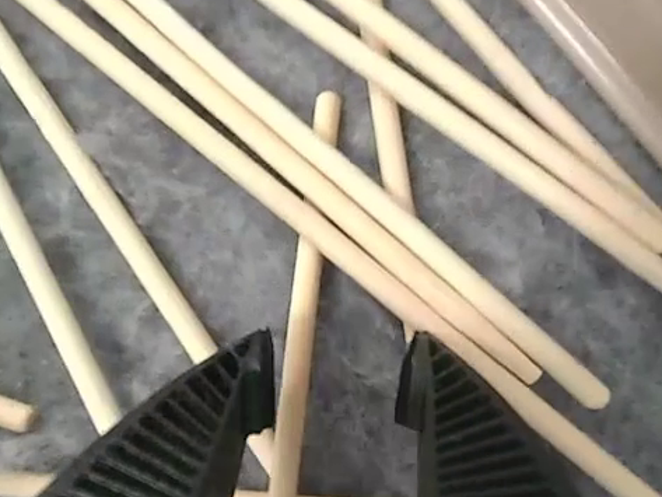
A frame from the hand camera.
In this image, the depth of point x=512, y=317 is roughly 12.8 cm.
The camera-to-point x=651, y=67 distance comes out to 12.1 cm.
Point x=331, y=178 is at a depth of 13.3 cm.
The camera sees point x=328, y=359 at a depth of 13.3 cm.
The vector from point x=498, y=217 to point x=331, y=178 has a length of 3.7 cm.
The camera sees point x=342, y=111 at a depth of 13.9 cm.
